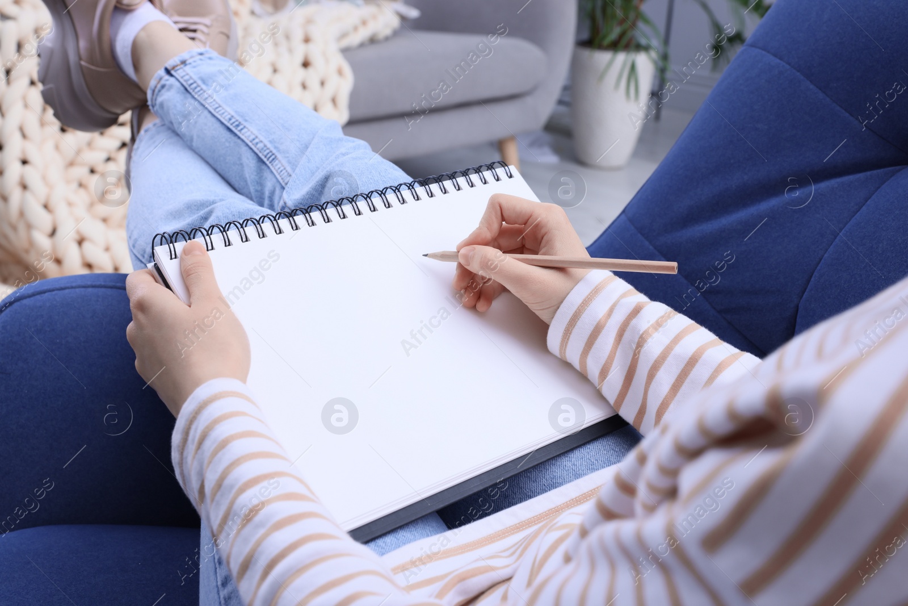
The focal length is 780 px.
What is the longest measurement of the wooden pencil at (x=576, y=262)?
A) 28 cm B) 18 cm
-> B
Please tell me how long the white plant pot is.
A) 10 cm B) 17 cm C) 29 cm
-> C
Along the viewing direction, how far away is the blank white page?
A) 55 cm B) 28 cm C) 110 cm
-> A
